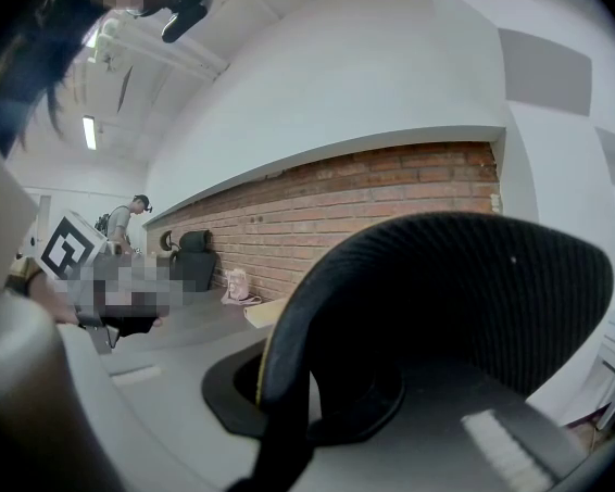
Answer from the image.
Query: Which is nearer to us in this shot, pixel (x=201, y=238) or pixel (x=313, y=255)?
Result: Pixel (x=313, y=255).
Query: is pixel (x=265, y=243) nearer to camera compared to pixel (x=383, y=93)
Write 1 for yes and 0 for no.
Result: 0
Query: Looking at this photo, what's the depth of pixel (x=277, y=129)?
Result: 0.644 m.
